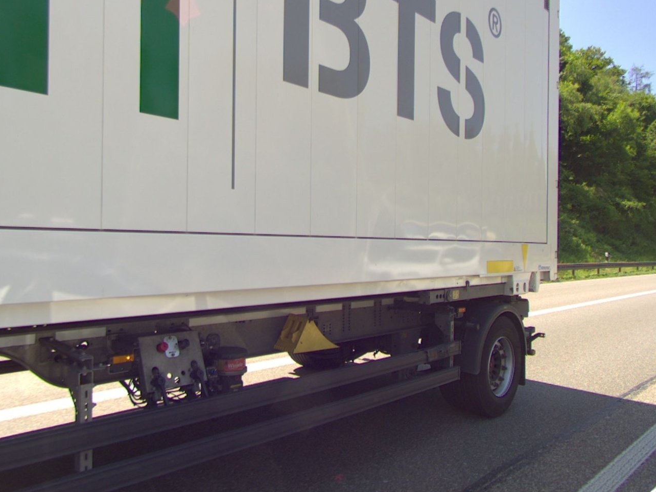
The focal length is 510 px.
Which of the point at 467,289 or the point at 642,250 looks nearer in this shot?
the point at 467,289

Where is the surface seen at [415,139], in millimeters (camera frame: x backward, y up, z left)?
(-3631, 713, -592)

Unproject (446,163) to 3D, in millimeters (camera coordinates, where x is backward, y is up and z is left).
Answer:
(-3927, 595, -867)

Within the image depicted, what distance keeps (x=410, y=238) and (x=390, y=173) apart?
0.47 meters

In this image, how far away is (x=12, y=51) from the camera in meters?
1.67

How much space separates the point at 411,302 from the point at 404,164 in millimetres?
1487

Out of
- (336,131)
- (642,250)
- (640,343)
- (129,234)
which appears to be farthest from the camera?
(642,250)

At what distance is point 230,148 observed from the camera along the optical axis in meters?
2.44

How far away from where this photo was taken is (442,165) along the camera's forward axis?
153 inches

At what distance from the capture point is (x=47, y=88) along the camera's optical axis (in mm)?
1755

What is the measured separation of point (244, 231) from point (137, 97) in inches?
31.1

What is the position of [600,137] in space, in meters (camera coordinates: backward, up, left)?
(-58.42, 11.21, -28.66)

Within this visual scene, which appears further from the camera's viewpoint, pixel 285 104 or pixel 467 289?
pixel 467 289

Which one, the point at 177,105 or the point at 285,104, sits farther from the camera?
the point at 285,104

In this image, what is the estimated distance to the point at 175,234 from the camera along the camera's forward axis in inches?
87.1

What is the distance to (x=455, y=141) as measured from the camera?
4.00 m

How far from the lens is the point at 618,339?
8875 mm

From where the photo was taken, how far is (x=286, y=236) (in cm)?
272

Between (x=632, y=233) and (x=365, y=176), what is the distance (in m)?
67.7

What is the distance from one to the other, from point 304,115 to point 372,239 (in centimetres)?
89

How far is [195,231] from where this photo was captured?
7.45 feet

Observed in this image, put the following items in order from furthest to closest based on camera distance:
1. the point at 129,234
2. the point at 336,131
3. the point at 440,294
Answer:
the point at 440,294
the point at 336,131
the point at 129,234

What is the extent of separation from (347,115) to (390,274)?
1.03 m
